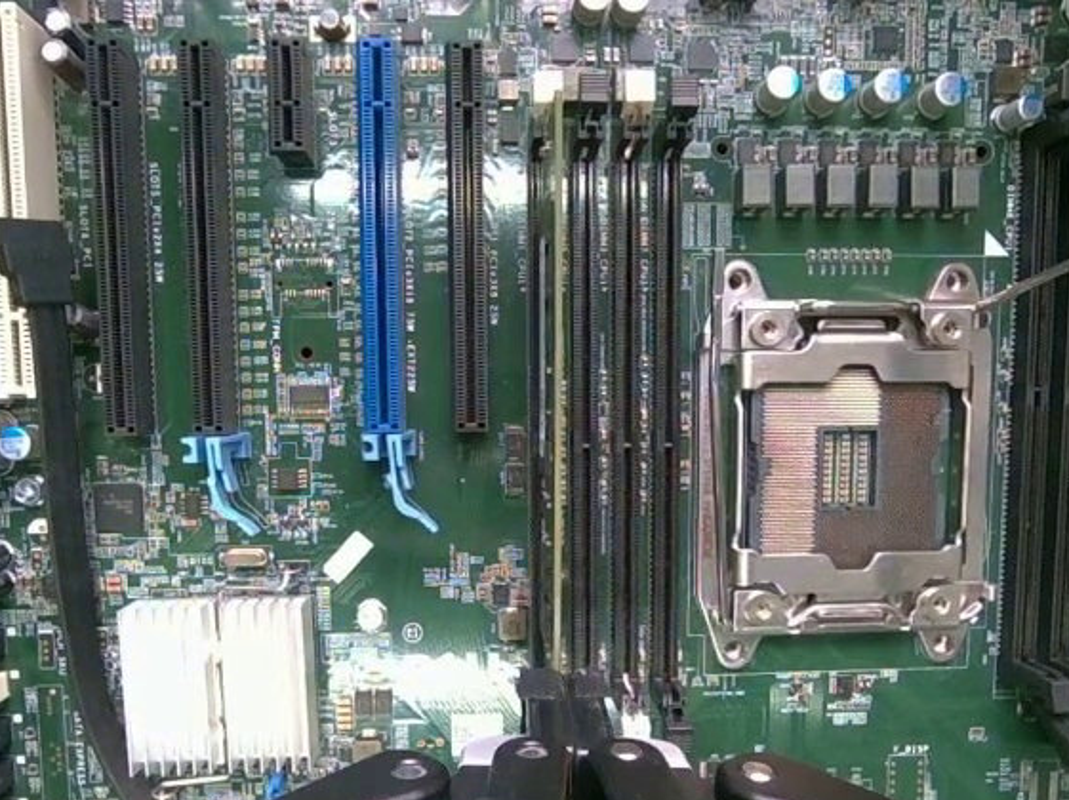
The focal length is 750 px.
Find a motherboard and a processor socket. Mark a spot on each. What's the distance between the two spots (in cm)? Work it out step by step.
Motherboard: pixel (519, 334), depth: about 18.6 cm
Processor socket: pixel (845, 429), depth: about 18.9 cm
Gap in the image plane: about 8.6 cm
Depth gap = 18.9 - 18.6 = 0.3 cm
Straight-line distance = sqrt(gap in the image plane^2 + depth gap^2) = sqrt(8.6^2 + 0.3^2) = 8.6 cm
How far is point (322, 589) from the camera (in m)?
0.189
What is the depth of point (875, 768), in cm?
20.0
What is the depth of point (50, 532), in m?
0.174
